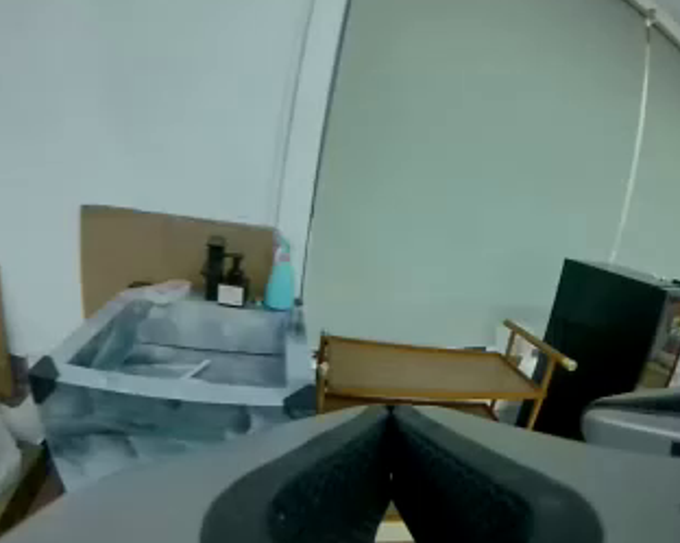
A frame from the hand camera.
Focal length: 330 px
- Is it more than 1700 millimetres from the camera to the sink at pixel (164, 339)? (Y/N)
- N
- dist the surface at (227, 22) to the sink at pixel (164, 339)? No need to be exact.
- 922 millimetres
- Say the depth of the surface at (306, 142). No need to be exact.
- 914 millimetres
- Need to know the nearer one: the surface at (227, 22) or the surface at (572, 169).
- The surface at (227, 22)
